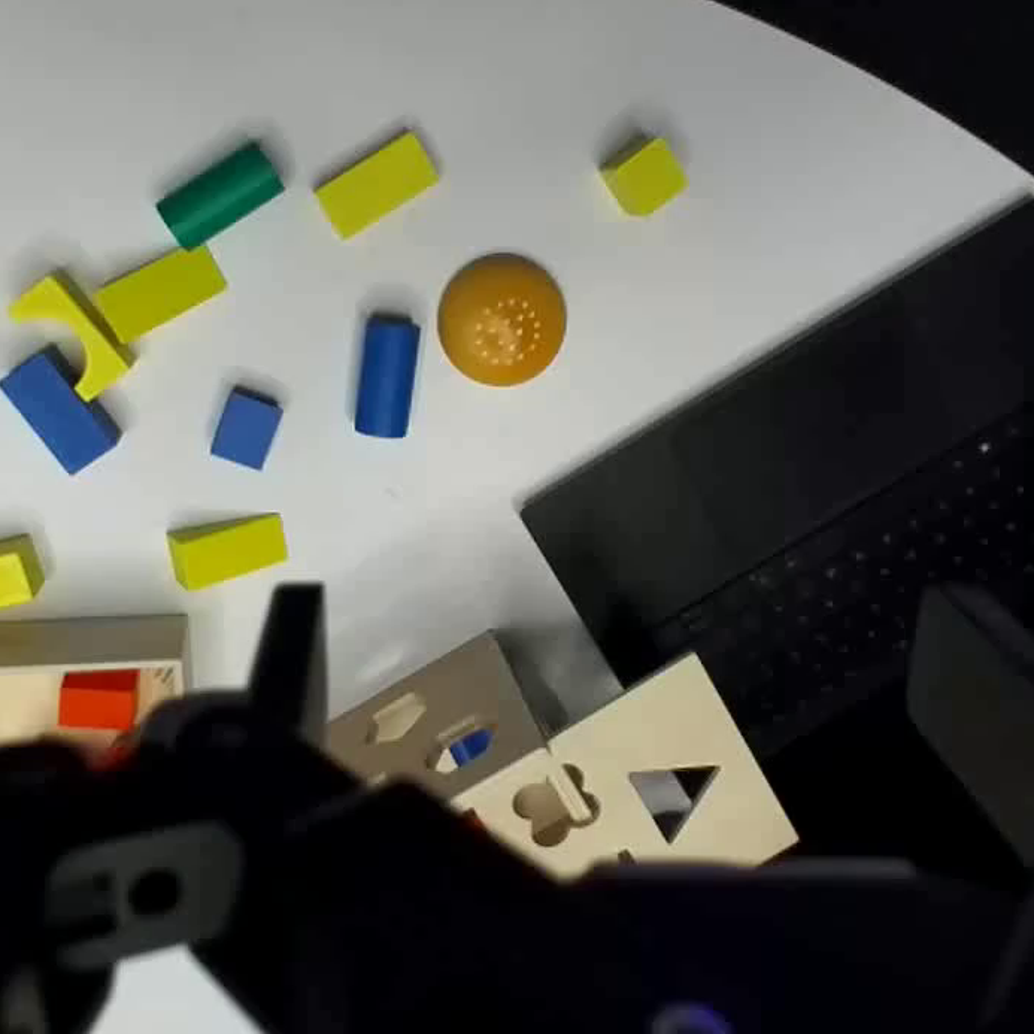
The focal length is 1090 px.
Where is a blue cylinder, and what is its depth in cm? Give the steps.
Position in the image: (385, 387)
Edges: (380, 435), (394, 315)
Span in the image = √((394 - 380)² + (435 - 315)²) = 121 px
True span ≈ 6.4 cm
Depth = focal length × true span / span in the image = 1090 × 6.4 / 121 = 57.7 cm
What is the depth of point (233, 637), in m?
0.641
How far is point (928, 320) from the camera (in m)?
0.626
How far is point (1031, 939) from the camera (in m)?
0.077
